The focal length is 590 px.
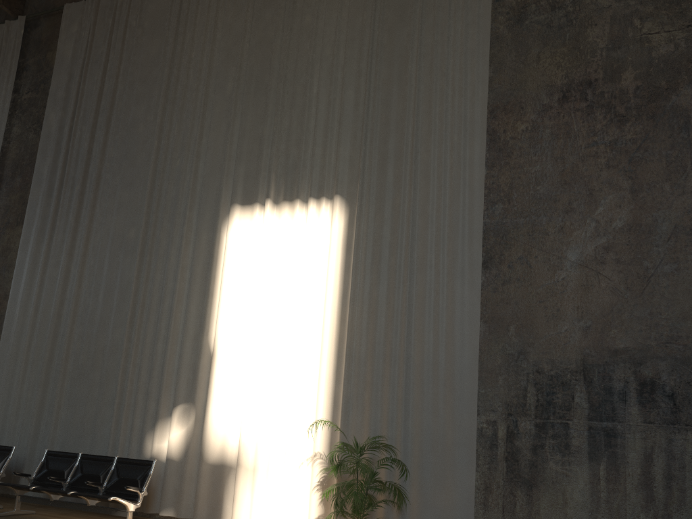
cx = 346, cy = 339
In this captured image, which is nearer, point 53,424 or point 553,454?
point 553,454

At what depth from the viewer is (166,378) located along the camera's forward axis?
8307mm

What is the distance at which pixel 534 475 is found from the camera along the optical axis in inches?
255

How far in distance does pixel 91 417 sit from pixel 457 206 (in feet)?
19.6

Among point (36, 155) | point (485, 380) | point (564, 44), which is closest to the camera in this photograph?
point (485, 380)

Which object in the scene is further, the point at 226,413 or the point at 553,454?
the point at 226,413

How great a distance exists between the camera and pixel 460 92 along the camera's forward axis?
24.7 ft

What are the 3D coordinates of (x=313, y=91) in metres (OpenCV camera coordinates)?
(-0.46, -3.52, 8.42)

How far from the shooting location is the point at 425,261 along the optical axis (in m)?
7.25

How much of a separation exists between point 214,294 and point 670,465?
19.5ft

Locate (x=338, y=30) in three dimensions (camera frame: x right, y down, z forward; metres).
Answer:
(-0.10, -4.37, 8.41)

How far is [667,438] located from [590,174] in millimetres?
3071

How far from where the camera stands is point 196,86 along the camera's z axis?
921 centimetres

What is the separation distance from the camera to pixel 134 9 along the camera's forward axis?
33.1 feet

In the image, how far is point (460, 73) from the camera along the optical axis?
7578mm

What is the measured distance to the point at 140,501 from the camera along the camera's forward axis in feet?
23.0

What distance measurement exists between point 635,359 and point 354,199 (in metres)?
3.92

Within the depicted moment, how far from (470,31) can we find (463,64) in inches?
19.9

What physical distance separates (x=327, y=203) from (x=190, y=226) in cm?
220

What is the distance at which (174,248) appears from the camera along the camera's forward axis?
8752 millimetres

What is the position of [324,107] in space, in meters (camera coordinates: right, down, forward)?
(-0.31, -3.23, 8.27)

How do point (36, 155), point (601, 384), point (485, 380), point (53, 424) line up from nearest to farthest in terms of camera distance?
point (601, 384), point (485, 380), point (53, 424), point (36, 155)
